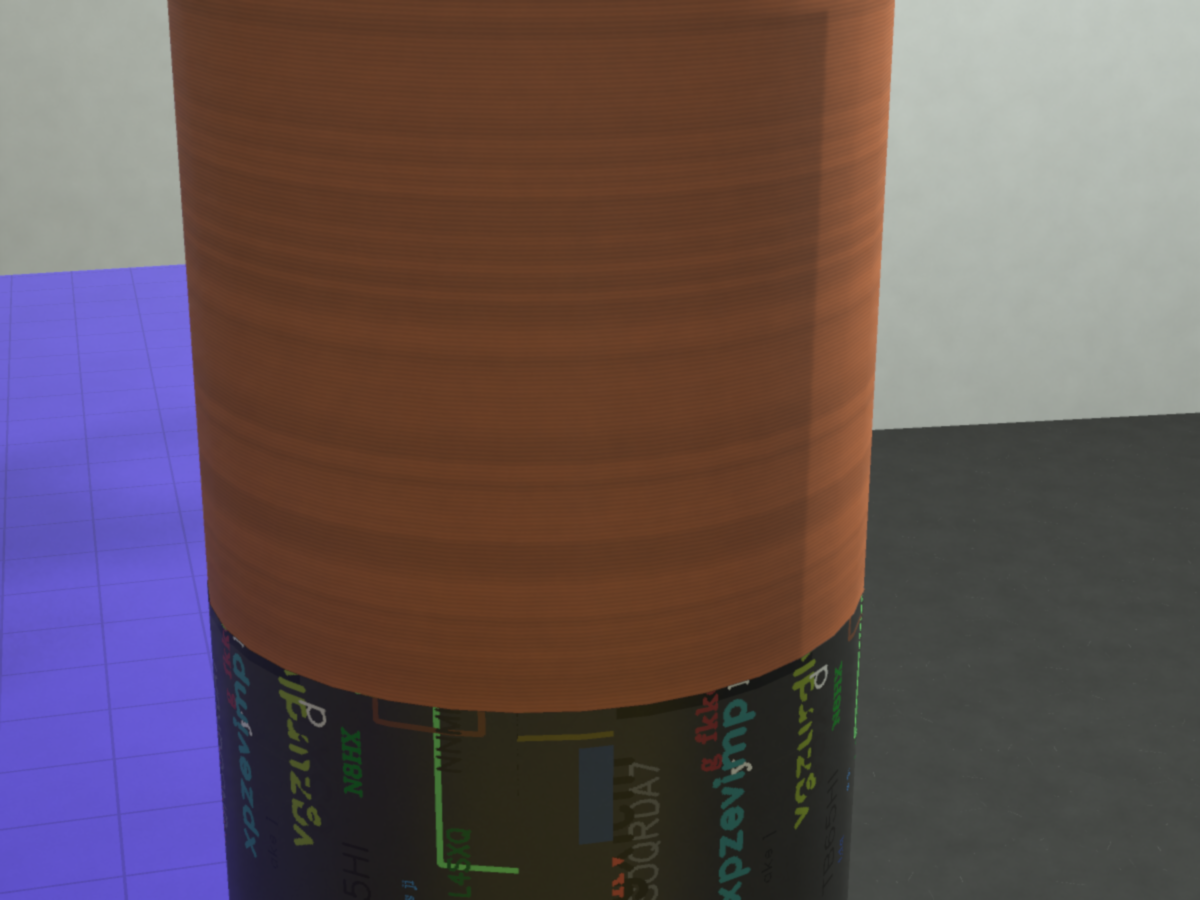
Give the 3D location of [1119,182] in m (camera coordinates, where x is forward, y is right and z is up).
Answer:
(3.185, 0.853, 0.439)

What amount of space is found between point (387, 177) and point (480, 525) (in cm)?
4.0

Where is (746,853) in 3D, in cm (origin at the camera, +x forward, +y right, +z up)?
(23.8, 1.8, -5.0)

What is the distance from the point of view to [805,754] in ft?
0.794

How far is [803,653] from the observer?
0.236 m

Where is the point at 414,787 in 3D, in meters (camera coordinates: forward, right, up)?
(0.227, -0.022, -0.040)

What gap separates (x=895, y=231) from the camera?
3.148 meters

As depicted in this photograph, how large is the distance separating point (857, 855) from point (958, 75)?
151.6cm

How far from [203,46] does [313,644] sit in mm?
70

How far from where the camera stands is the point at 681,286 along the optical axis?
0.685 ft

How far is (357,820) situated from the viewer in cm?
23.2

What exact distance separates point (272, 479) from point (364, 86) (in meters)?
0.049

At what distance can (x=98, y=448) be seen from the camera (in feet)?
2.523

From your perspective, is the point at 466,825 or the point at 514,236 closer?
the point at 514,236

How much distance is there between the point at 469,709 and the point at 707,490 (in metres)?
0.037

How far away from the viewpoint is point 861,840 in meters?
2.018

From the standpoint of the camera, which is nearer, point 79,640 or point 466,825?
point 466,825

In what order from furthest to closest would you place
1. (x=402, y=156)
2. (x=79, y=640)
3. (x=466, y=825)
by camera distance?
(x=79, y=640)
(x=466, y=825)
(x=402, y=156)

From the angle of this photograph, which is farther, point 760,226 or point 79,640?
point 79,640

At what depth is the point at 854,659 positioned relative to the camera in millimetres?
252

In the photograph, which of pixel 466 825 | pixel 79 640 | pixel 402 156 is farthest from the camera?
pixel 79 640

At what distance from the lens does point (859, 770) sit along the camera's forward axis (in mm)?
2158

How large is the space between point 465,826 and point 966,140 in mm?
3001
